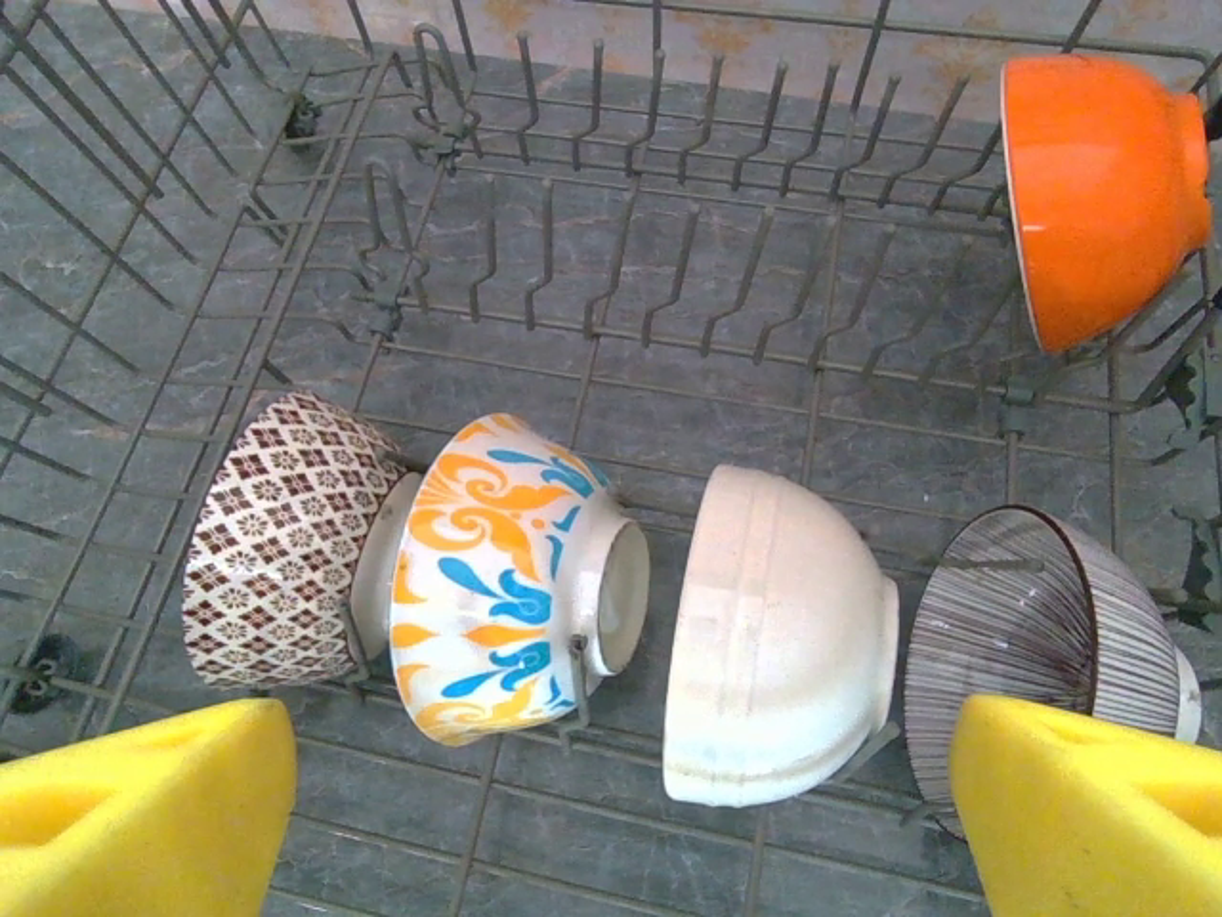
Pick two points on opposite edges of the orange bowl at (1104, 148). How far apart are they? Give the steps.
Physical size ≈ 9.6 cm
Edge pixels: (1096, 58), (1123, 320)
Size in pixels = √((1123 − 1096)² + (320 − 58)²) = 263 px
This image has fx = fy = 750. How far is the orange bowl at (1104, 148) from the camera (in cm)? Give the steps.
Depth = focal length × physical size ÷ size in pixels = 750 × 9.6 ÷ 263 = 27.4 cm
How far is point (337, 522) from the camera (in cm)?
25.1
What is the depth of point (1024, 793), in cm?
7.8
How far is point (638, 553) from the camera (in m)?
0.274
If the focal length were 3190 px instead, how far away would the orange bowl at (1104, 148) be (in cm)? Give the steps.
Depth = focal length × physical size ÷ size in pixels = 3190 × 9.6 ÷ 263 = 116.4 cm
